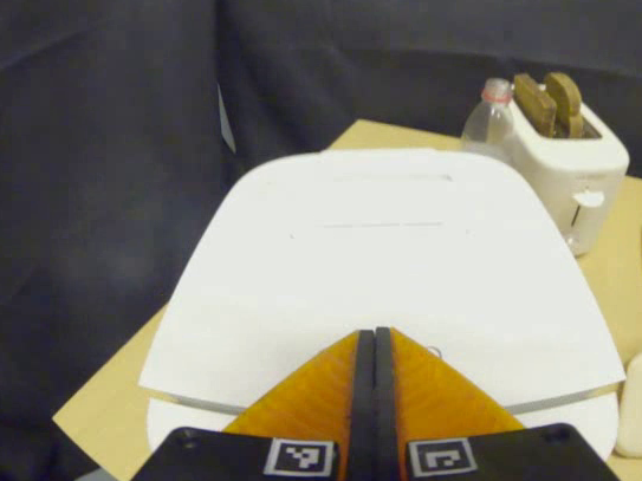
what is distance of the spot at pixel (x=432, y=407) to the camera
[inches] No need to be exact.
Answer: Its depth is about 4 inches.
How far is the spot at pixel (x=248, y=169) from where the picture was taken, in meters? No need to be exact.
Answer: The depth is 1.06 meters.
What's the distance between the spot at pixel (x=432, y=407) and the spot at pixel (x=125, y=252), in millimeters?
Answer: It comes to 872 millimeters.
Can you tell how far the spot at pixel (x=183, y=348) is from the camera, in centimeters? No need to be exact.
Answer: That's 19 centimeters.
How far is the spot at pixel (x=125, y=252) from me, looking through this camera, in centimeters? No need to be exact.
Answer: Roughly 82 centimeters.
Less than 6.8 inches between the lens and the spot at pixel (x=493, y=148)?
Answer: nope
